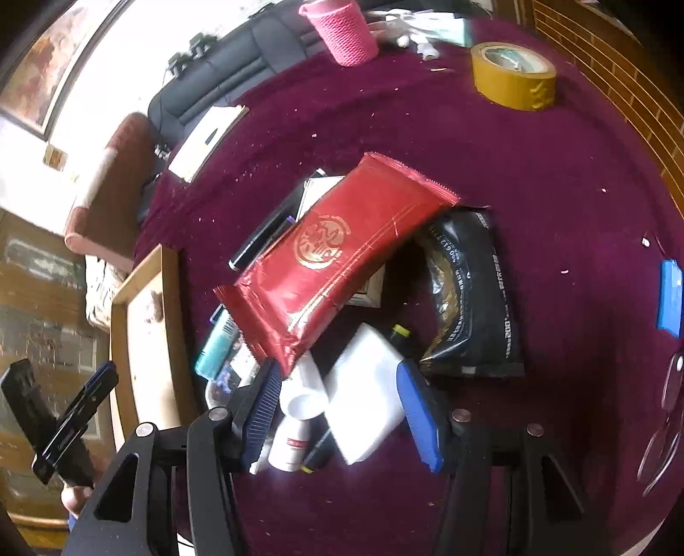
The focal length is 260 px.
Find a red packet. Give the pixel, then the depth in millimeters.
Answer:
(333, 252), 162 millimeters

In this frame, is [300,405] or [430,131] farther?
[430,131]

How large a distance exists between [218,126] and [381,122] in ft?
1.245

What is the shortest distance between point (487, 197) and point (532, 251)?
2.44 inches

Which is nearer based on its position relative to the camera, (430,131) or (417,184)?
(417,184)

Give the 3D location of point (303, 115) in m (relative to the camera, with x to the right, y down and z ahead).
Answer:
(-0.052, -0.267, 0.327)

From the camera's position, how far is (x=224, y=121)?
16.83 inches

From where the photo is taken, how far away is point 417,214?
0.514ft

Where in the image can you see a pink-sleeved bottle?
[342,32]

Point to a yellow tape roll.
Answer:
(512, 75)

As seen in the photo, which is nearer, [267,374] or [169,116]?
[267,374]

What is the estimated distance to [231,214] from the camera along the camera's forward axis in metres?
0.328

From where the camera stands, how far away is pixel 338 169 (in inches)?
10.55

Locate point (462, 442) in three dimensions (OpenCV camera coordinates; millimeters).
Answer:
(37, 44, 63)

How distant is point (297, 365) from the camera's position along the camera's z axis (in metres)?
0.180

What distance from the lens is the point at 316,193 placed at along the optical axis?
217 millimetres

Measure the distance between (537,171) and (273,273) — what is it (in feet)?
0.835

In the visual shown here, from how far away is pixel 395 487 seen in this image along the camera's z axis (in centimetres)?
16.5

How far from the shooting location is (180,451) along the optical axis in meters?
0.061

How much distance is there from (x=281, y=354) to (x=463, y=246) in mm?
142
